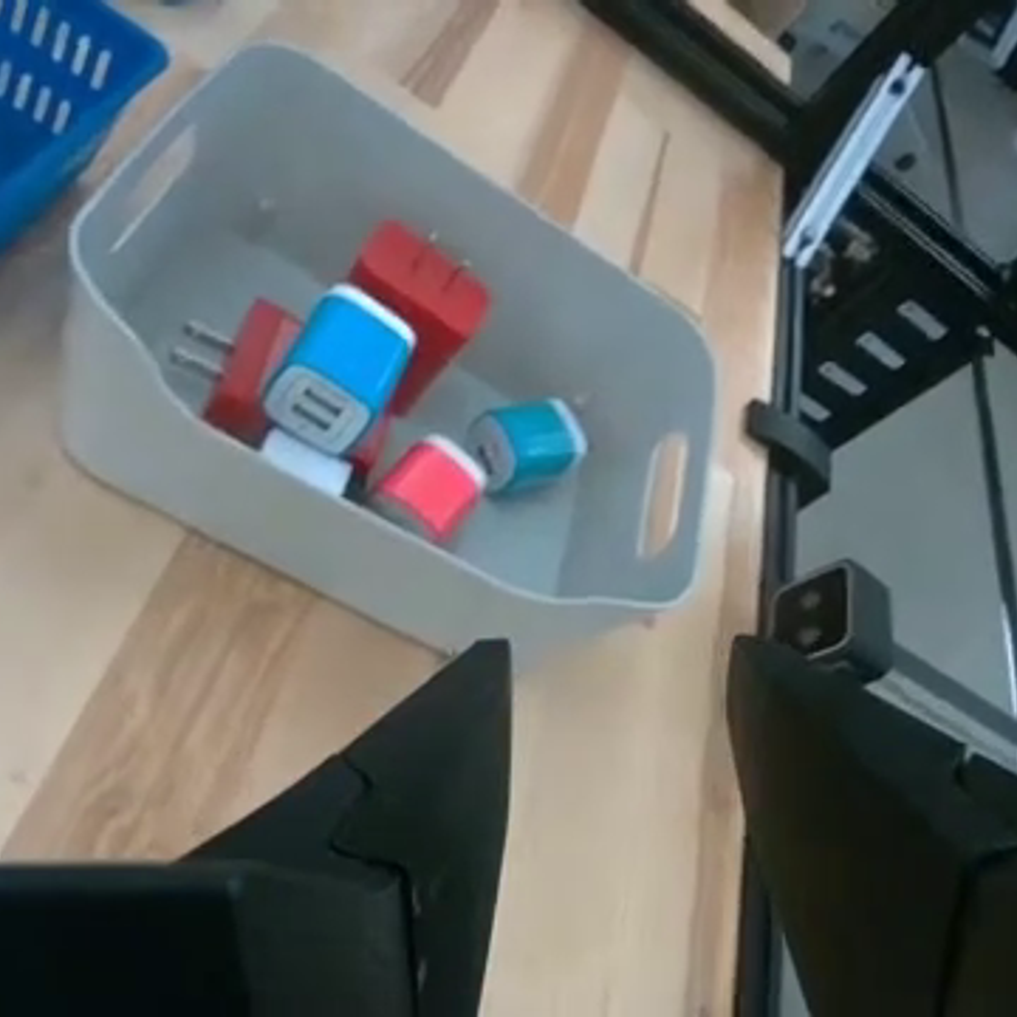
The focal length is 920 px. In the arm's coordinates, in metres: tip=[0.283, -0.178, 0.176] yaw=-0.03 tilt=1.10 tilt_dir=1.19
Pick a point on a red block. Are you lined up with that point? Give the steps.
Red block: at (408, 272)
Where the gripper would land if lowered straight down: (185, 952)
Error right in the image ≈ 0.007 m
Error up in the image ≈ 0.203 m
Image right, in the arm's axes = (cos(yaw), sin(yaw)) = (cos(-0.03), sin(-0.03)) = (1.000, -0.030)
Image up, in the arm's axes = (-sin(yaw), cos(yaw)) = (0.030, 1.000)
Move = error right * image right + error up * image up = 0.007 * (1.000, -0.030) + 0.203 * (0.030, 1.000) = (0.013, 0.203) m
Goal = tip + move = (0.283, -0.178) + (0.013, 0.203) = (0.296, 0.025) m
Distance to move = sqrt(0.013^2 + 0.203^2) = 0.203 m
Lined up (within 0.02 m)? 0.203 >= 0.02, so no
